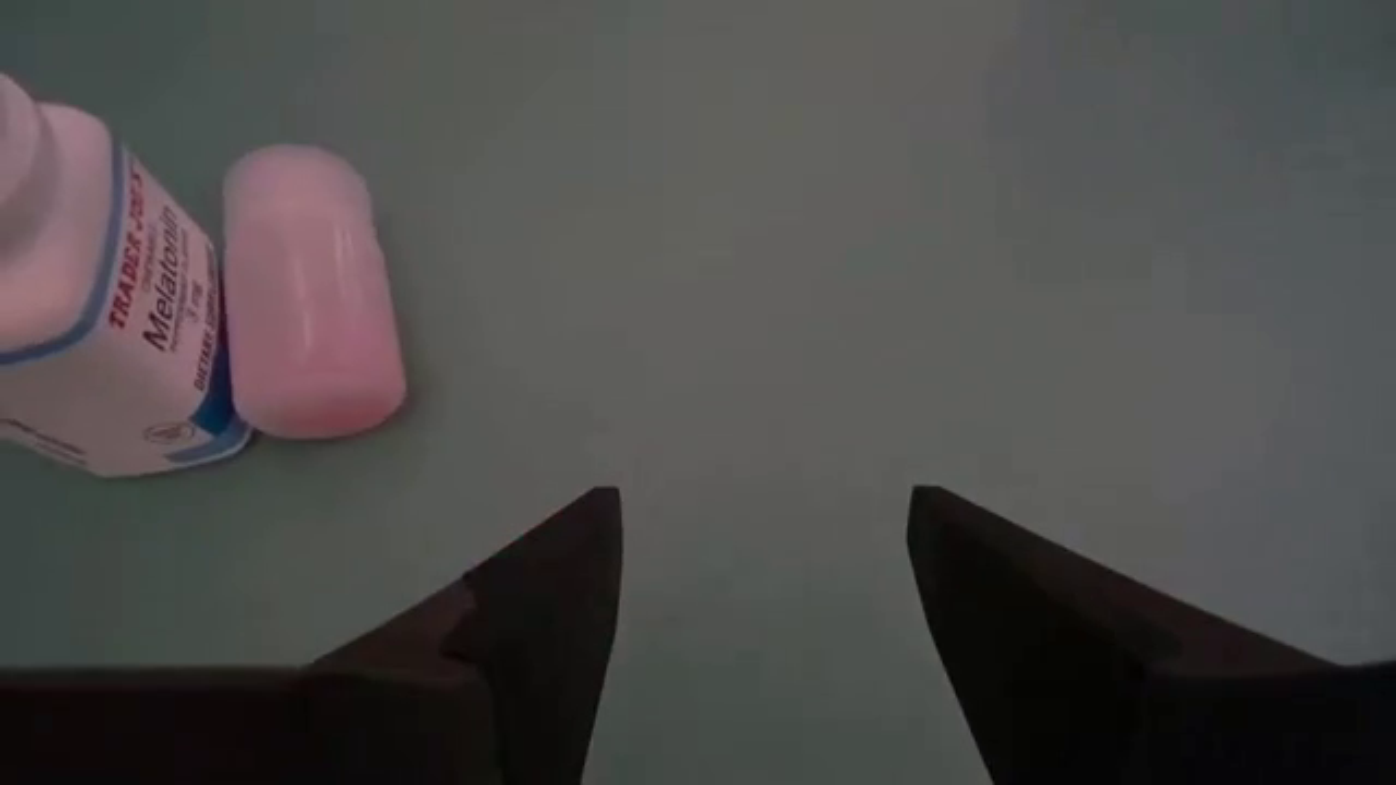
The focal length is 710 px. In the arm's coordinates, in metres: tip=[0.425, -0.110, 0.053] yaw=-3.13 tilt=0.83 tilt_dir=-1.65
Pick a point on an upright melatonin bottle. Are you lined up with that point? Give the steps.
Upright melatonin bottle: at (99, 306)
Where the gripper would land if lowered straight down: (725, 597)
Offset right in the image ≈ -0.112 m
Offset up in the image ≈ 0.033 m
Image right, in the arm's axes = (cos(yaw), sin(yaw)) = (cos(-3.13), sin(-3.13)) = (-1.000, -0.012)
Image up, in the arm's axes = (-sin(yaw), cos(yaw)) = (0.012, -1.000)
Move = offset right × image right + offset up × image up = -0.112 × (-1.000, -0.012) + 0.033 × (0.012, -1.000) = (0.112, -0.032) m
Target = tip + move = (0.425, -0.110) + (0.112, -0.032) = (0.537, -0.142) m
Distance to move = √(0.112² + (-0.032)²) = 0.116 m
Lined up (within 0.02 m)? 0.116 ≥ 0.02, so no
